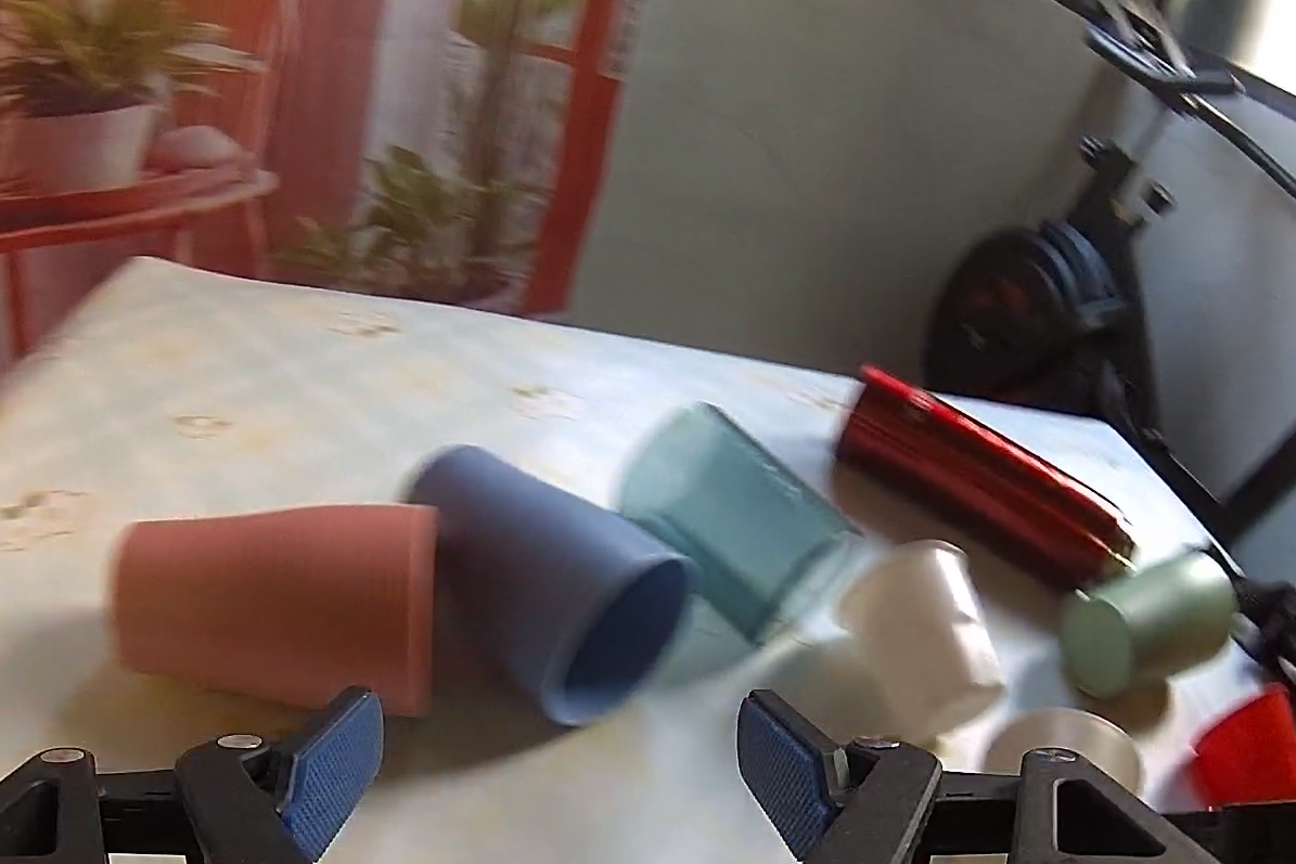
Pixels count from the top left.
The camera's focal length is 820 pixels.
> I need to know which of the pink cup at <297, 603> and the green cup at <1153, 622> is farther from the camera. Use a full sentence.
Of the pink cup at <297, 603> and the green cup at <1153, 622>, the camera is farther from the green cup.
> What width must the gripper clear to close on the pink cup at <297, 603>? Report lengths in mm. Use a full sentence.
For the pink cup at <297, 603>, the width is 60 mm.
